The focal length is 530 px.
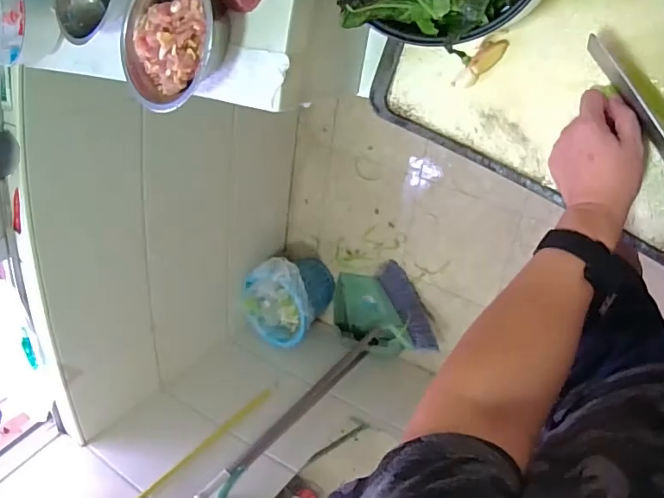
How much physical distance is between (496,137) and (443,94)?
0.239ft

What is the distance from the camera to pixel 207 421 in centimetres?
135.3

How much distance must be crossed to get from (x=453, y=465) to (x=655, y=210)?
0.348 meters

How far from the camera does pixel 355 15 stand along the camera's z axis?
0.447 m

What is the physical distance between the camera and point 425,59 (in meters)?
0.543

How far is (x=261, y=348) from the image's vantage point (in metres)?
1.542

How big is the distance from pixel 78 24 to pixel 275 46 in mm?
305

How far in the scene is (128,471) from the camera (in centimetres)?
111.8

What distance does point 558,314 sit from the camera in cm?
35.6

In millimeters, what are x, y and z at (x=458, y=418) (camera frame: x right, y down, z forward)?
(79, 108, 317)

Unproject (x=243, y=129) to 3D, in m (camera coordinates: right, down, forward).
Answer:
(-0.240, -0.313, 1.360)

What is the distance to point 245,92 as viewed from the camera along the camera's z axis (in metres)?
0.513

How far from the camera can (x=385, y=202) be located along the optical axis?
1479mm

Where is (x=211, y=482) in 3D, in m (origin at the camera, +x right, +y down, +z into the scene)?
(-0.293, 0.511, 1.100)

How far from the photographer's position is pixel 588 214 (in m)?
0.414
